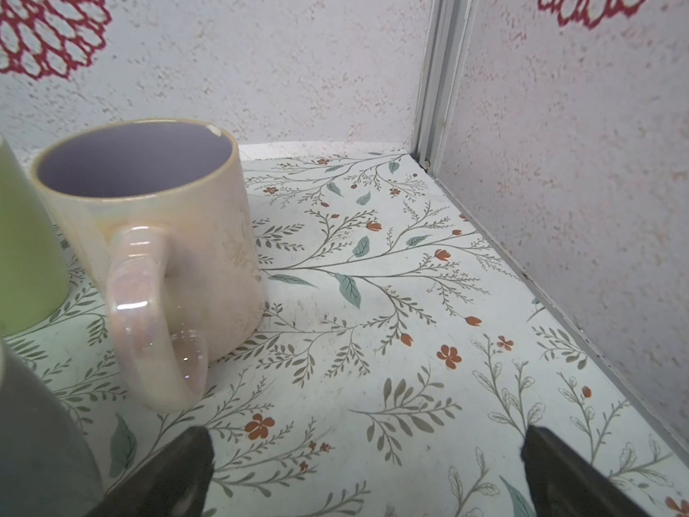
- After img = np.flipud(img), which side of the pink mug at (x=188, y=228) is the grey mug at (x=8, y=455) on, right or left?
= left
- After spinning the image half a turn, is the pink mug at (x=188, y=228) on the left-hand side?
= no
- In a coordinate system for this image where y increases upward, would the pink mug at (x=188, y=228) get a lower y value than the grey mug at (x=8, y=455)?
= no
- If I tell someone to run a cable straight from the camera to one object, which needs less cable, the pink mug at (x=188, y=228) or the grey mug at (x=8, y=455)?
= the grey mug
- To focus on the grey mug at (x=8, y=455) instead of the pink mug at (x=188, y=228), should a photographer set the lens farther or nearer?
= nearer
